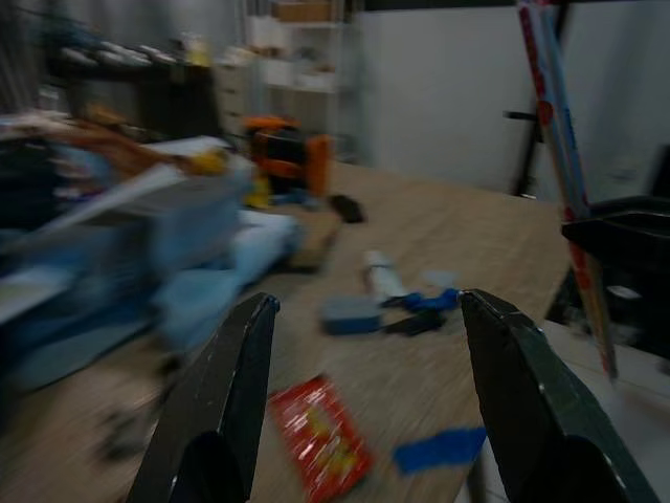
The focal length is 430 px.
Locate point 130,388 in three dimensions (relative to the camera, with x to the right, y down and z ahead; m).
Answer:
(-0.129, 0.086, 0.254)

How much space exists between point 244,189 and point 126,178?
0.127m

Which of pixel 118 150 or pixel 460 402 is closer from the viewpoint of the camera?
pixel 460 402

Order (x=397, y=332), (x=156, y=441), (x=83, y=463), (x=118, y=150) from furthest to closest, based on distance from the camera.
(x=118, y=150) > (x=397, y=332) > (x=83, y=463) > (x=156, y=441)

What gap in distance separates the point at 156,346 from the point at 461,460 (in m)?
0.202

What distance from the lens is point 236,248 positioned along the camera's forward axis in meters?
0.328

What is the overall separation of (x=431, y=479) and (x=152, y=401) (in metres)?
0.164

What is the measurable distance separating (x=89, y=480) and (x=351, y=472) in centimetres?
12.9

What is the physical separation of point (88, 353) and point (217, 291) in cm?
9.1

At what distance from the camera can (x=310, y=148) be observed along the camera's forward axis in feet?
1.641

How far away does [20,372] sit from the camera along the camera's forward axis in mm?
256

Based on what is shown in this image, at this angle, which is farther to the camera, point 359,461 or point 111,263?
point 111,263

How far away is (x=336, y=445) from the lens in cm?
22.3

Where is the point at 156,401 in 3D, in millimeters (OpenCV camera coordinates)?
(-109, 91, 246)

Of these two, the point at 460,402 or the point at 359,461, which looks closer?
the point at 359,461

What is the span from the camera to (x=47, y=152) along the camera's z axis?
395mm

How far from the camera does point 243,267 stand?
1.071ft

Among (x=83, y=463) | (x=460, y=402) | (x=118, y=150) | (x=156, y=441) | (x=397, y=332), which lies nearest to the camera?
(x=156, y=441)

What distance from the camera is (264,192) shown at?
517 millimetres

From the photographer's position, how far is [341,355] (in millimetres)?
287

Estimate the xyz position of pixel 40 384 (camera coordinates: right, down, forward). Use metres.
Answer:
(-0.184, 0.083, 0.253)

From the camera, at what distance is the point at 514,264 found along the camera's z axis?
40.1cm

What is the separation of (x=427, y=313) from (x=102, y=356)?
231mm
